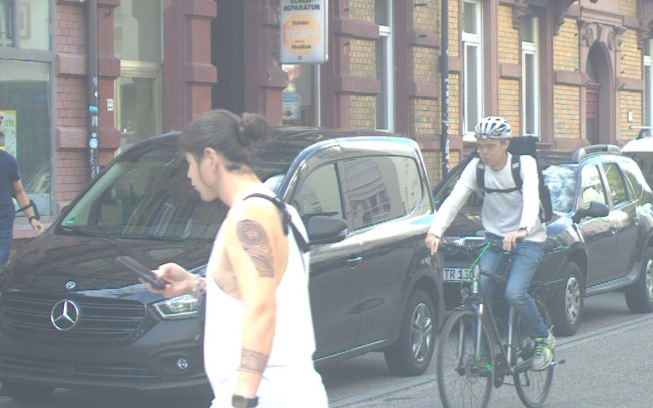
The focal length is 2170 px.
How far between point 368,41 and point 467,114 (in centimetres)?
349

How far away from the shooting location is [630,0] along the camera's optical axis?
3639 cm

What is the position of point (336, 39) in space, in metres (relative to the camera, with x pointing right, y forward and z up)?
(0.11, 24.22, 1.82)

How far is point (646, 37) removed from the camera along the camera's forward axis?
3737cm

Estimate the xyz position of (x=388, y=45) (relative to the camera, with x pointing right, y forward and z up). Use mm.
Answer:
(771, 27184, 1965)

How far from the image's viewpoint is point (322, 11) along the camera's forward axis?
24197 mm

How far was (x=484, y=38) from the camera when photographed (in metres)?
30.8

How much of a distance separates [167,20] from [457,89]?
713 cm

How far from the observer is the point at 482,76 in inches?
1209

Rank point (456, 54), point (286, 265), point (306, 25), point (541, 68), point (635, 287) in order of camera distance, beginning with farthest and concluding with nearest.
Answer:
point (541, 68)
point (456, 54)
point (306, 25)
point (635, 287)
point (286, 265)

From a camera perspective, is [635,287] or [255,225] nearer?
[255,225]

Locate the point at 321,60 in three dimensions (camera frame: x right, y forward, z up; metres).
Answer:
(-0.06, 24.29, 1.59)

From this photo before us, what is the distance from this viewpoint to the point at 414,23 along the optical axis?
94.0ft

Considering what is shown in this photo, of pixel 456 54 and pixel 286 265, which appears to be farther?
pixel 456 54

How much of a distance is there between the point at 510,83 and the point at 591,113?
364 cm

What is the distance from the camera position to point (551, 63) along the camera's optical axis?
3365 centimetres

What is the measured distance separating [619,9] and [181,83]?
14730 millimetres

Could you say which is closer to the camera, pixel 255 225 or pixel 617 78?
pixel 255 225

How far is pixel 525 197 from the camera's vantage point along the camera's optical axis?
13.3 meters

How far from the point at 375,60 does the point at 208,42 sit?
4499mm

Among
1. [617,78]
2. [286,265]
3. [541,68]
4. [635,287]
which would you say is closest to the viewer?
[286,265]

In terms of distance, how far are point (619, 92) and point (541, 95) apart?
4.27 metres

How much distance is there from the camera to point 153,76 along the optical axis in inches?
874
